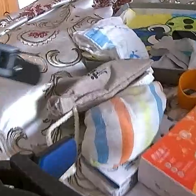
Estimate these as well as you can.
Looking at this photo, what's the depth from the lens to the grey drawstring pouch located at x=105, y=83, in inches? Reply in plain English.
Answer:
Seen from the camera, the grey drawstring pouch located at x=105, y=83 lies at a depth of 11.4 inches.
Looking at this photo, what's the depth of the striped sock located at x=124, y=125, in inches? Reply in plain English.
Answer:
Seen from the camera, the striped sock located at x=124, y=125 lies at a depth of 8.4 inches.
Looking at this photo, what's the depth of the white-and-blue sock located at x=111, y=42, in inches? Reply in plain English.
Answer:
Seen from the camera, the white-and-blue sock located at x=111, y=42 lies at a depth of 15.0 inches.
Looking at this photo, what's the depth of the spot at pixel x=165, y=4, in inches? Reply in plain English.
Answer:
Seen from the camera, the spot at pixel x=165, y=4 lies at a depth of 20.2 inches.
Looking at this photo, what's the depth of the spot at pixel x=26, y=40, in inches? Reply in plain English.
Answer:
Seen from the camera, the spot at pixel x=26, y=40 lies at a depth of 15.1 inches.
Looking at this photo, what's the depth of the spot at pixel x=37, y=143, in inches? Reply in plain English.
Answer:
Seen from the camera, the spot at pixel x=37, y=143 lies at a depth of 11.2 inches.
